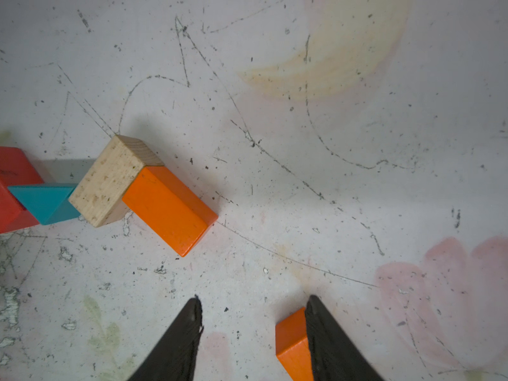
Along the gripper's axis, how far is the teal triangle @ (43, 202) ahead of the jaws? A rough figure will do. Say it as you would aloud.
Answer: Three inches.
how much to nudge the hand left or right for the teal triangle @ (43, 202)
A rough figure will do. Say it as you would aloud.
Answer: Six inches to the left.
